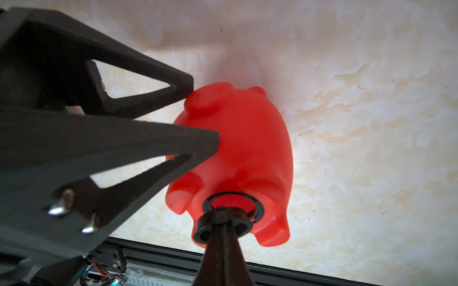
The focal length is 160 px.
**to point at the black plug @ column 203, row 226 how must the gripper move in left right and up down
Answer in centimeters. Roughly is fine.**
left by 1 cm; up by 1 cm

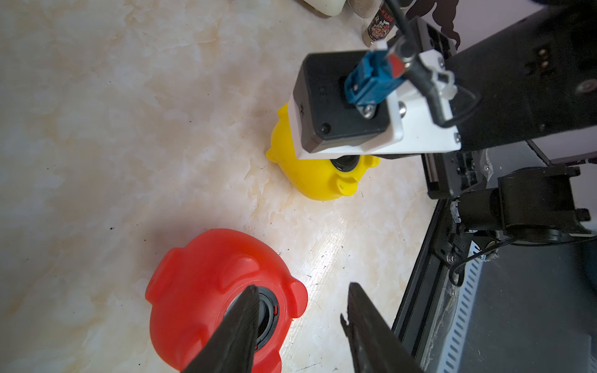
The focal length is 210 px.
**to point at the black plug @ column 270, row 310 how must the gripper move in left right and up down
Answer in centimeters. Roughly is fine.**
left by 2 cm; down by 7 cm

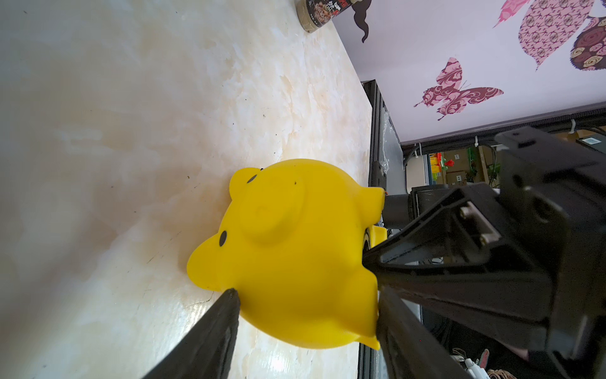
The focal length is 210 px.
**to point at the yellow piggy bank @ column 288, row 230 how must the gripper move in left right and up down
Answer in centimeters. Roughly is fine.**
left by 1 cm; up by 2 cm

